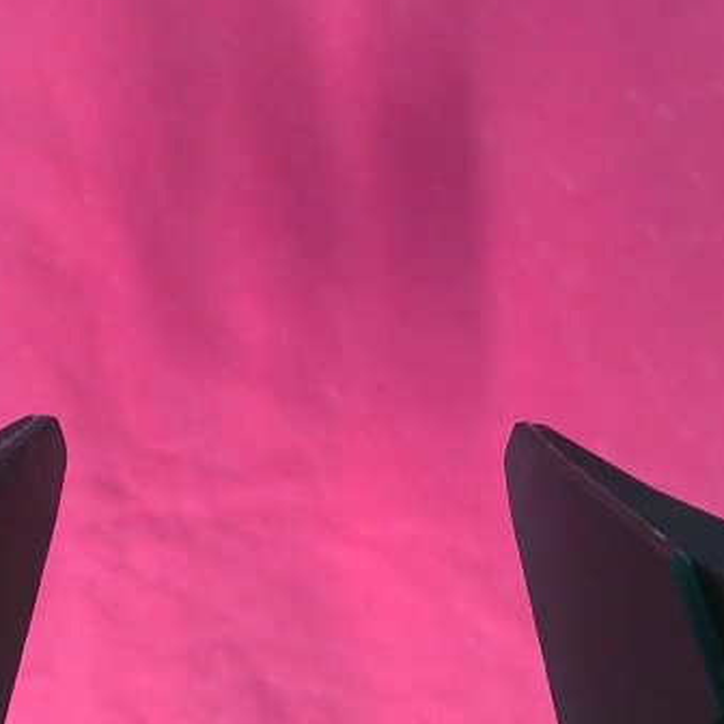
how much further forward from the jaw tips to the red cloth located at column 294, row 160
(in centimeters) Still 8.2 centimeters.
